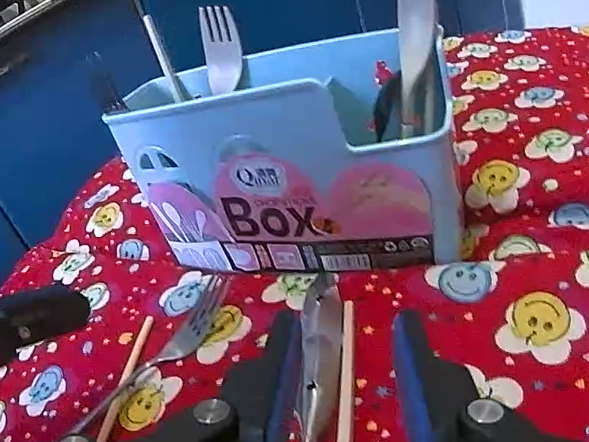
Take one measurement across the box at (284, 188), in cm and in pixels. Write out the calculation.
Physical size ≈ 12.5 cm
Endpoints: (271, 51), (293, 270)
Apparent size = √((293 − 271)² + (270 − 51)²) = 220 px
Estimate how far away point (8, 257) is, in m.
0.653
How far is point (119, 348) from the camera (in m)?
0.240
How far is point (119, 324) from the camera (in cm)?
25.7
